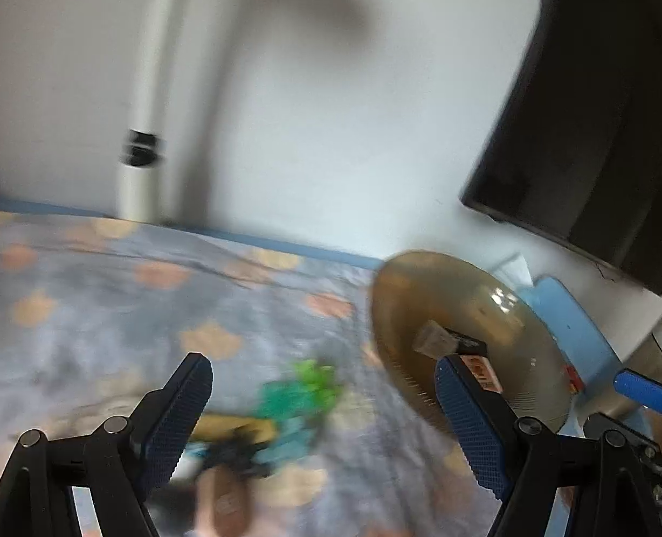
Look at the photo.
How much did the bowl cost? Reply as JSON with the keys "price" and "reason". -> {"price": null, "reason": "The photo doesn't show what the bowl cost."}
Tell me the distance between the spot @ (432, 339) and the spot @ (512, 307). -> 6.3 inches
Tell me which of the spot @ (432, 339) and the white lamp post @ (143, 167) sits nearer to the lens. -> the white lamp post
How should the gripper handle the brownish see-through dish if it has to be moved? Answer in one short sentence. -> Grip it gently by the rim and keep it level so that the things inside don't spill.
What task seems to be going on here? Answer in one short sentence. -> Small items on the table seem to be getting picked up and sorted, perhaps into the bowl.
